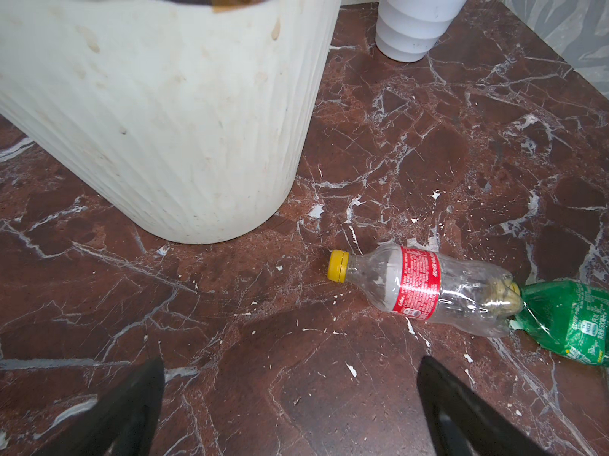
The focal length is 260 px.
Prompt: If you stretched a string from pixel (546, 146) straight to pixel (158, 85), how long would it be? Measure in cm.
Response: About 51.4 cm.

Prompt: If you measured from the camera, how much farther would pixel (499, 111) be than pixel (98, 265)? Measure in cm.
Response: Around 17.2 cm, I think.

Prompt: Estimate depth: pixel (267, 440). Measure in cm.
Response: The depth is 21.1 cm.

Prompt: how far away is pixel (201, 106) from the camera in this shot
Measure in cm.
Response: Maybe 11.5 cm.

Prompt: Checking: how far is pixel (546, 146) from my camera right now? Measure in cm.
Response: Roughly 39.8 cm.

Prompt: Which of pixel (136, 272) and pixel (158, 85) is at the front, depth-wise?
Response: That's pixel (158, 85).

